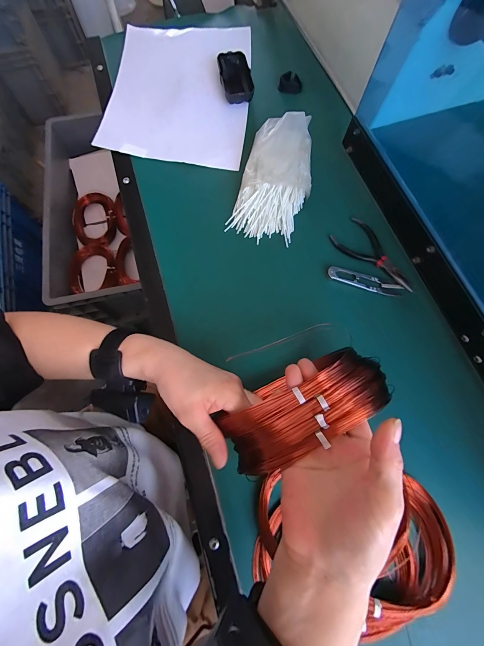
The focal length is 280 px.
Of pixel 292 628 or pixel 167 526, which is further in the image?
pixel 167 526

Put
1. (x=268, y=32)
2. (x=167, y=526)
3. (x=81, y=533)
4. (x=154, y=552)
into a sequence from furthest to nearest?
1. (x=268, y=32)
2. (x=167, y=526)
3. (x=154, y=552)
4. (x=81, y=533)

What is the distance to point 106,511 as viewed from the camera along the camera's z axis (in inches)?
8.58

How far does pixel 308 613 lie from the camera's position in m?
0.192

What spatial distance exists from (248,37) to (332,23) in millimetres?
168

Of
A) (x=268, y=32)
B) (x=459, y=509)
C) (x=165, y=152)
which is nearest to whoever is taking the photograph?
(x=459, y=509)

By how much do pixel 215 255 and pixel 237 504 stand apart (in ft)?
1.043

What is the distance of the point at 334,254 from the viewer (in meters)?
0.398

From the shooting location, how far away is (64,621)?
0.586 feet

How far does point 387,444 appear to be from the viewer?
194 millimetres

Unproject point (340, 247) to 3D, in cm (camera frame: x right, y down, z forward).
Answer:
(14.0, -11.5, 40.1)

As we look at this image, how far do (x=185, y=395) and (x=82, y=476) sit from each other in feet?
0.306

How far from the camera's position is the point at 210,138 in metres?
0.450

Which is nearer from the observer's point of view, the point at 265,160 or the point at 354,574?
the point at 354,574

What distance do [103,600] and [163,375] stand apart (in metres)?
0.148

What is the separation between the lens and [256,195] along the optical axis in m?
0.397

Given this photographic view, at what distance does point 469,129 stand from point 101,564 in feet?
2.273

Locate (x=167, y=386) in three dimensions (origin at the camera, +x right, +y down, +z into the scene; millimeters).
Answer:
(-70, 55, 259)

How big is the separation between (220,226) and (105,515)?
34.9 centimetres

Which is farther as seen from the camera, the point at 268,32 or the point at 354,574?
the point at 268,32

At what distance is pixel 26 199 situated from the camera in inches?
52.33

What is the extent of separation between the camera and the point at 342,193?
42.9 centimetres

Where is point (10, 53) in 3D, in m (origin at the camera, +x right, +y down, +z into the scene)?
(-1.088, -1.270, 1.096)
